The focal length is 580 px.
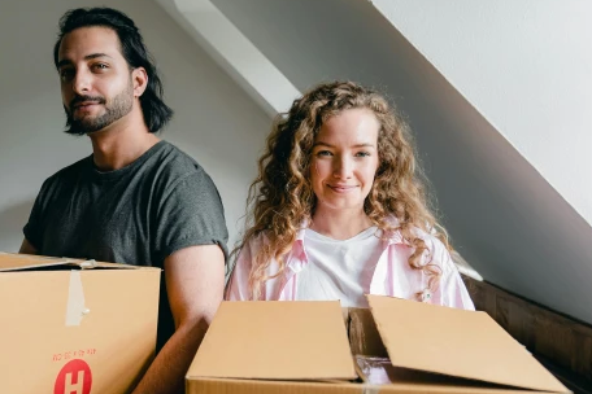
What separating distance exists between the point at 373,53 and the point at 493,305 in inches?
40.7

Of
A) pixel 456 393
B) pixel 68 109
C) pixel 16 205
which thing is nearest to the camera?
pixel 456 393

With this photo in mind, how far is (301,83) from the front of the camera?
2444 millimetres

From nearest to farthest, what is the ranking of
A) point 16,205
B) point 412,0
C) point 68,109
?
point 412,0 → point 68,109 → point 16,205

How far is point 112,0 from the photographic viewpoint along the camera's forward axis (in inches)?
146

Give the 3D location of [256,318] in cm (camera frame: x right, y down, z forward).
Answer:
(-5, 15, 74)

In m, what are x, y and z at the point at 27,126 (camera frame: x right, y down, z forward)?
(-1.77, -0.47, 3.67)

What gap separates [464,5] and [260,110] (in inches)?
113

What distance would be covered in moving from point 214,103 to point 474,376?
3.35 m

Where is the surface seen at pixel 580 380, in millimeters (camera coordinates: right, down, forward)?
(616, 404, 1365)

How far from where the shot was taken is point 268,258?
46.6 inches

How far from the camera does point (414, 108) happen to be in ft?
4.80

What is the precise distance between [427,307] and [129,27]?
2.93 feet

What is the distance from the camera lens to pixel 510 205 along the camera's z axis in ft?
4.26

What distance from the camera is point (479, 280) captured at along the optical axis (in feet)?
7.22

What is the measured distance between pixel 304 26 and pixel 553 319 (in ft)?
3.26

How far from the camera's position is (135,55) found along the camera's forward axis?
1.28 metres

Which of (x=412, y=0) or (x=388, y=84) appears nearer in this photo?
(x=412, y=0)

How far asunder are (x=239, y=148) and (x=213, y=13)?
903 millimetres

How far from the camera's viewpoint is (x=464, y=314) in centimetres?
81

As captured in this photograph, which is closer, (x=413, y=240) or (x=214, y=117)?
(x=413, y=240)

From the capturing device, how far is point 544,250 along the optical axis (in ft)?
4.33

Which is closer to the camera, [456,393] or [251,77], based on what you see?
[456,393]
